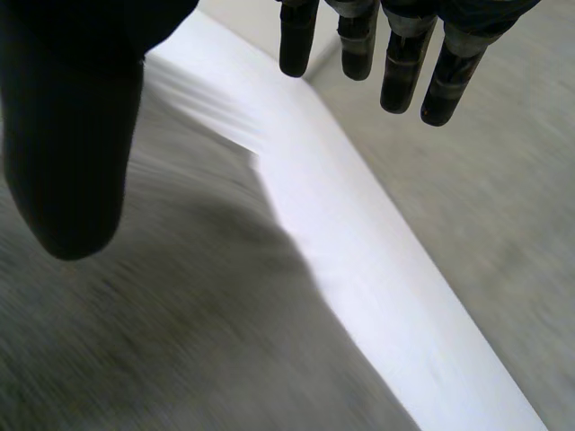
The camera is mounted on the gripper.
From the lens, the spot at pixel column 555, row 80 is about 54 cm away.
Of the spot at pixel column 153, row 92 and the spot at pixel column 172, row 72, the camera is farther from the spot at pixel column 172, row 72.
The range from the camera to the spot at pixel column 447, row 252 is 61 cm.
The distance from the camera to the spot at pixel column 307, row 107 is 71 cm.
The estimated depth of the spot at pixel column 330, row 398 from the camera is 24 cm.
